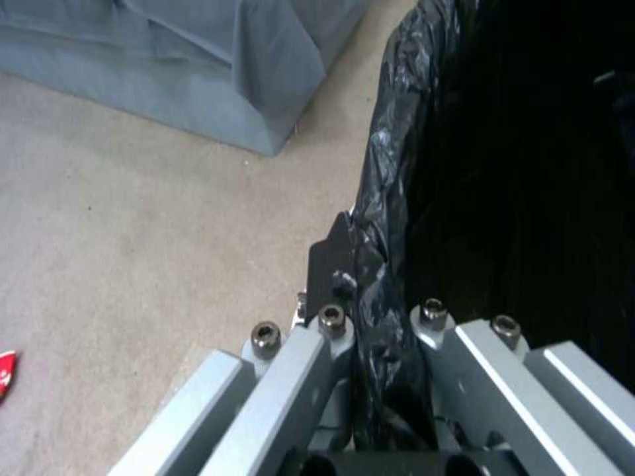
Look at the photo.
* **depth separation the spot at pixel (318,180) to the spot at pixel (125,160):** 13.6 centimeters
* **depth separation the spot at pixel (52,24) to the spot at pixel (16,71):** 36.2 centimeters
* **depth separation the spot at pixel (53,350) to the spot at pixel (188,188):** 13.9 centimeters
* **real distance the spot at pixel (16,71) to the spot at pixel (318,180):** 116.6 centimeters
* **range the spot at pixel (125,160) to the spot at pixel (188,188):** 21.9 centimeters
